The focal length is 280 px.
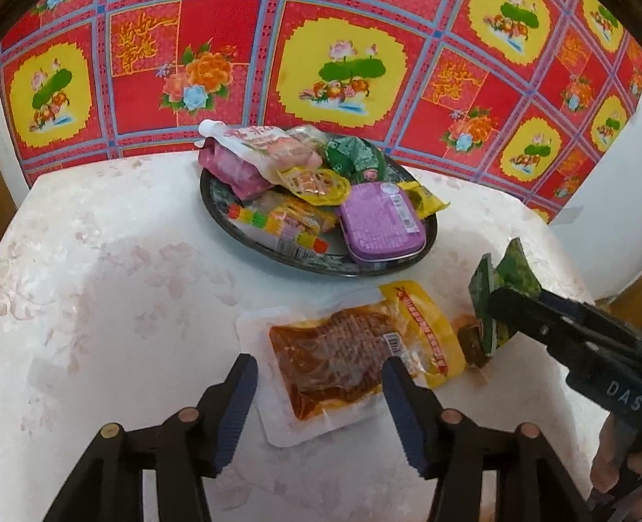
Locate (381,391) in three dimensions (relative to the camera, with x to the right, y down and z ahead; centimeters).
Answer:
(3.0, 6.4, 12.4)

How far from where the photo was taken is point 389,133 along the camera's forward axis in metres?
0.272

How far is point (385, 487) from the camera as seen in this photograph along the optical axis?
96 mm

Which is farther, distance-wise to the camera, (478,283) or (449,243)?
(449,243)

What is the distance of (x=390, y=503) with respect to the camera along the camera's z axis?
9.1 cm

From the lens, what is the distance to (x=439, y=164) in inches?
12.25

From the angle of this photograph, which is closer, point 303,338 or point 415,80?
point 303,338

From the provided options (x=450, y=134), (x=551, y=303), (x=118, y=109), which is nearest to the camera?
(x=551, y=303)

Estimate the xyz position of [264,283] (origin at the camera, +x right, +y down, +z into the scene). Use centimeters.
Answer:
(-3.1, 1.2, 15.2)

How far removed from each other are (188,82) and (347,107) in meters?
0.150

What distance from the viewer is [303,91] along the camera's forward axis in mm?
223

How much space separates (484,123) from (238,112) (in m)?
0.273

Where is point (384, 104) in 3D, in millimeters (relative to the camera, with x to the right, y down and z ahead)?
(63, -158, 244)

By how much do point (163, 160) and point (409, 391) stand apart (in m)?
0.246

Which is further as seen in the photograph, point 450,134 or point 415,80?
point 450,134

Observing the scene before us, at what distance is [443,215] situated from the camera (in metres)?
0.241

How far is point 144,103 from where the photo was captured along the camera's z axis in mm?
189

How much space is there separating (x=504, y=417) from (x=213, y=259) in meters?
0.208

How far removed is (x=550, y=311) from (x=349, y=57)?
0.243m

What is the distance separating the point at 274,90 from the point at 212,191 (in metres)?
0.122

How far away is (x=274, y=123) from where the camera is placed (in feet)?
0.803

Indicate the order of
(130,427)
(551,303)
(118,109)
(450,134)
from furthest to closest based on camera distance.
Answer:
(450,134) → (118,109) → (551,303) → (130,427)

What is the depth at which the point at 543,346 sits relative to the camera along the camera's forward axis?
17.2cm
